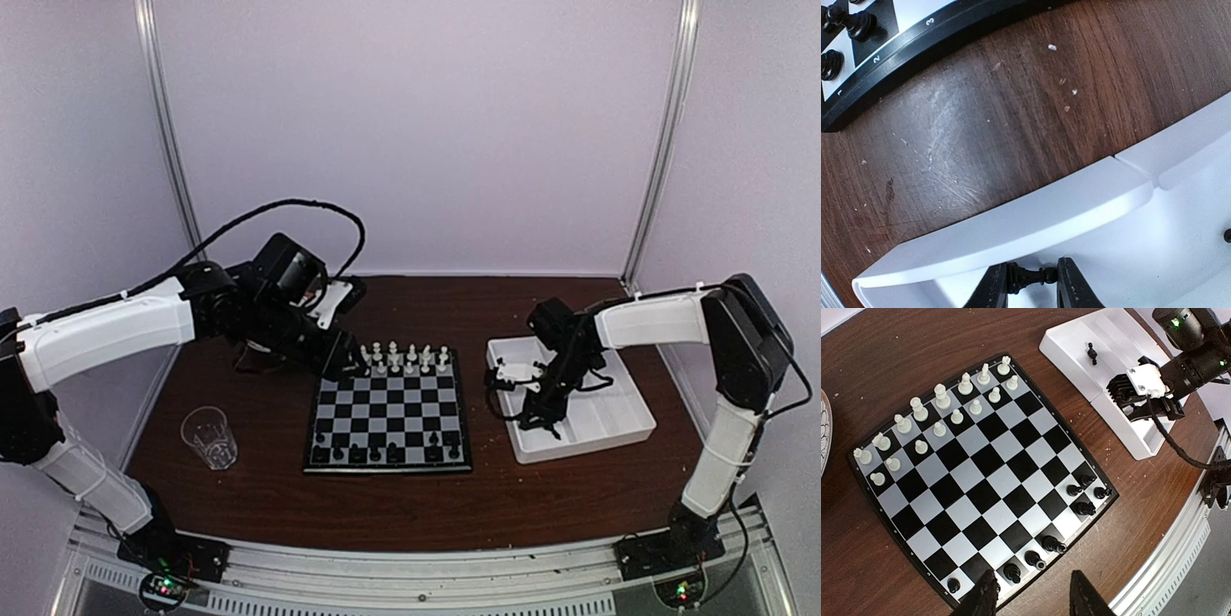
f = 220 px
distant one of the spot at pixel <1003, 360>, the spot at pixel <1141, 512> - The spot at pixel <1141, 512>
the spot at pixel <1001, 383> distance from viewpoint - 28.8 centimeters
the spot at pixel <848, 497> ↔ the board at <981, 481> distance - 19.2 centimeters
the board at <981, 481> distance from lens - 25.7 centimeters
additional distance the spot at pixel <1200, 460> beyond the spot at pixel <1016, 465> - 14.5 centimeters
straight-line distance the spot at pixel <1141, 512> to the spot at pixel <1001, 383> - 30.8 centimeters
